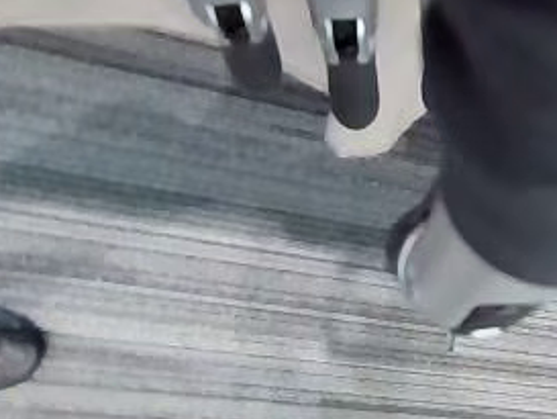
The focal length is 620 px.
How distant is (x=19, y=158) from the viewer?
56.1cm

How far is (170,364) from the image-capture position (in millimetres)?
562

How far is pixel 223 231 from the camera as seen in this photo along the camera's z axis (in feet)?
1.878

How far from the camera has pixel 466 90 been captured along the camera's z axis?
72 mm

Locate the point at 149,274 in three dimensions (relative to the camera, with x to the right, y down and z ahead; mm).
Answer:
(-105, 56, 565)

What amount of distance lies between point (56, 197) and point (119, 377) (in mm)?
158

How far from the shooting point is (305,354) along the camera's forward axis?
0.573 m

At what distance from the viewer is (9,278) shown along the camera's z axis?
1.819 feet

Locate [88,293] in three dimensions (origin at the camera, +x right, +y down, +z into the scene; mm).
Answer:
(-151, 69, 560)

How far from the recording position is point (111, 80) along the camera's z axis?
572 millimetres

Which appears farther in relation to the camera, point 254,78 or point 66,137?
point 66,137

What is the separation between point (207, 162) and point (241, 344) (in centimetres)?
16.4

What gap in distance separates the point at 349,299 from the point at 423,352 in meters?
0.091

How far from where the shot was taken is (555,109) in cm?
6.0

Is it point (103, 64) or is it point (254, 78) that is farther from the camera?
point (103, 64)

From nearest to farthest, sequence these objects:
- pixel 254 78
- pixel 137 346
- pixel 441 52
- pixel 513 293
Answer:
pixel 441 52 < pixel 513 293 < pixel 254 78 < pixel 137 346

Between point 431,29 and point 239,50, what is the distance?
0.320ft

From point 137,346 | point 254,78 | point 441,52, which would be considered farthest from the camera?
point 137,346

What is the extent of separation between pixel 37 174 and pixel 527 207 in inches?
21.17

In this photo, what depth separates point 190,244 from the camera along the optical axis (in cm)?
56.9

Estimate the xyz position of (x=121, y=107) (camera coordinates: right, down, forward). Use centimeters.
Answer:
(-13.0, -8.8, 57.2)

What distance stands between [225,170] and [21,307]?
7.59 inches

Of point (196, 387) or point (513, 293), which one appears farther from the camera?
point (196, 387)
